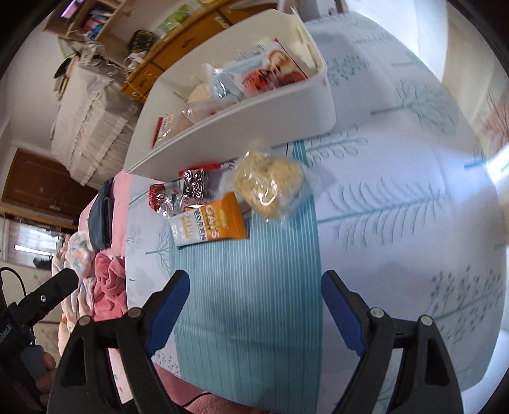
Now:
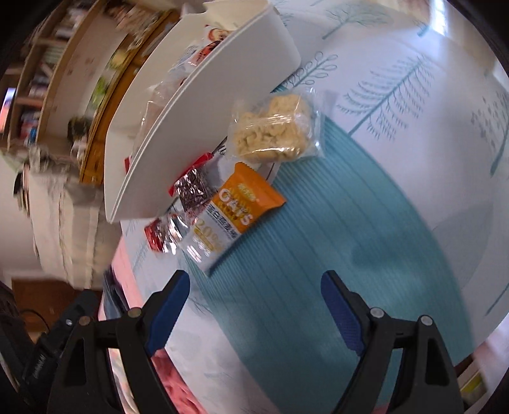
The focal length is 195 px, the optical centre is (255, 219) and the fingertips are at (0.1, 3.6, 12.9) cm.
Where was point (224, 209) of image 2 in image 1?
[205, 218]
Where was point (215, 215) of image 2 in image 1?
[198, 218]
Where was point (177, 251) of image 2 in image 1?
[166, 216]
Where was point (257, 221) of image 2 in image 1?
[222, 239]
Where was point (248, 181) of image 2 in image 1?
[228, 210]
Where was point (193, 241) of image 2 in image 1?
[177, 223]
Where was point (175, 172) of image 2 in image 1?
[190, 162]
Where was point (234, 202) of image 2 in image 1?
[213, 218]
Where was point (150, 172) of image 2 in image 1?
[171, 157]
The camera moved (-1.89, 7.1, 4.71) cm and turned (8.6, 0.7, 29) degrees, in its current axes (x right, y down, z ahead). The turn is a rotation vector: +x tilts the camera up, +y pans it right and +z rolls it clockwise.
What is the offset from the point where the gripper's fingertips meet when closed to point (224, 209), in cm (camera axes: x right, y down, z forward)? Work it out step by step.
In image 1: (205, 218)
Lens distortion: small
Without the rotation = (205, 218) rotated by (-8.6, -0.7, -29) degrees = (215, 272)
Disparity in y = 272 - 209 = 63 px
Pixels from centre = 272 - 219 = 53 px
Depth = (focal length × move down - pixels from centre × move ahead) / disparity = (195 × 7.1 - 53 × 4.71) / 63 = (1384.5 - 249.63) / 63 = 1134.87 / 63 = 18.0 cm
Right of the camera = (x - centre x) × depth / focal length = (224 - 255) × 18.0 / 195 = -2.9 cm
Down from the camera = (y - centre y) × depth / focal length = (209 - 219) × 18.0 / 195 = -0.9 cm
From the fingertips = (right, down, depth) - fingertips = (-2.9, -0.9, 18.0) - (0.1, 3.6, 12.9) = (-3.0, -4.5, 5.1) cm
Would closing now pinch that exact spot? no
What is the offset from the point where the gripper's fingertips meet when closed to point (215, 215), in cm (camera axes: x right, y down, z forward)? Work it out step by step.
In image 1: (198, 218)
Lens distortion: small
Without the rotation = (198, 218) rotated by (-8.6, -0.7, -29) degrees = (208, 276)
Disparity in y = 276 - 215 = 61 px
Pixels from centre = 276 - 219 = 57 px
Depth = (focal length × move down - pixels from centre × move ahead) / disparity = (195 × 7.1 - 57 × 4.71) / 61 = (1384.5 - 268.47) / 61 = 1116.03 / 61 = 18.3 cm
Right of the camera = (x - centre x) × depth / focal length = (215 - 255) × 18.3 / 195 = -3.8 cm
Down from the camera = (y - centre y) × depth / focal length = (215 - 219) × 18.3 / 195 = -0.4 cm
From the fingertips = (right, down, depth) - fingertips = (-3.8, -0.4, 18.3) - (0.1, 3.6, 12.9) = (-3.9, -4.0, 5.4) cm
Would closing now pinch that exact spot? no
